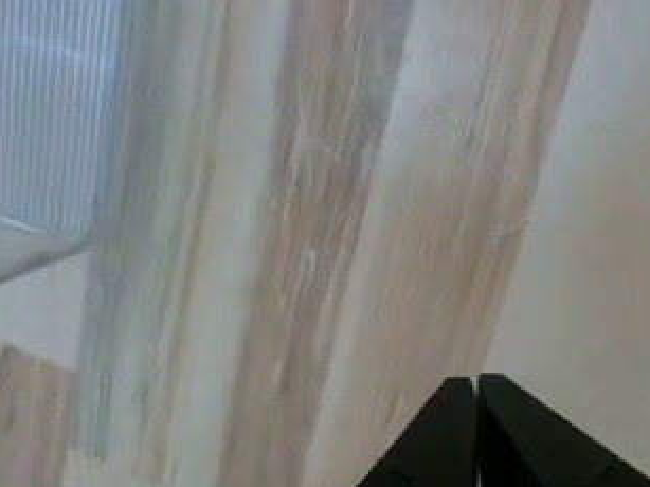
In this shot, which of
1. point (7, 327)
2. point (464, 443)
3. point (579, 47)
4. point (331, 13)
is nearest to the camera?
point (464, 443)

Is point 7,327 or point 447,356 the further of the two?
point 7,327

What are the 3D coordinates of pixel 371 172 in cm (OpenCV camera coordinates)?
(1.3, -1.9, 19.0)

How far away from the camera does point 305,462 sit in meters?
0.211

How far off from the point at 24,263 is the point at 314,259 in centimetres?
10.6

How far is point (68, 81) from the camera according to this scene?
8.86 inches

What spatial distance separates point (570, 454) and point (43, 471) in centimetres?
23.2

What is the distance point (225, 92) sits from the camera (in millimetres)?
204

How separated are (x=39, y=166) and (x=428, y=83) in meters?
0.131

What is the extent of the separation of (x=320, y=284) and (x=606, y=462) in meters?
0.135

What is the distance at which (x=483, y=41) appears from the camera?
17.3cm

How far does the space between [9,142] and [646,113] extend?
0.195 meters

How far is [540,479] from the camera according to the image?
0.219 feet

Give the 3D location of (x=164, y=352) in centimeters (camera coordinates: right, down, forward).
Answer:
(-5.1, 3.5, 22.6)

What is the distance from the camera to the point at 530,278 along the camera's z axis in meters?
0.176

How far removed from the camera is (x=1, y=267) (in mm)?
248

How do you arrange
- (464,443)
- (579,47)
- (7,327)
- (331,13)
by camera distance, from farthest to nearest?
(7,327) > (331,13) > (579,47) > (464,443)

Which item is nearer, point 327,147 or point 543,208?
point 543,208

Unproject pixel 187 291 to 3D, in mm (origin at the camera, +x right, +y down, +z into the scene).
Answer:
(-42, 15, 219)

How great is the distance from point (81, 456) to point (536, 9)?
0.677ft

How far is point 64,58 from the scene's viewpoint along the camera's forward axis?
22.4 centimetres

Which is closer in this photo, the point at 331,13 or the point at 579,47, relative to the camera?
the point at 579,47

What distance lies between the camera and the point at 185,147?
8.34 inches
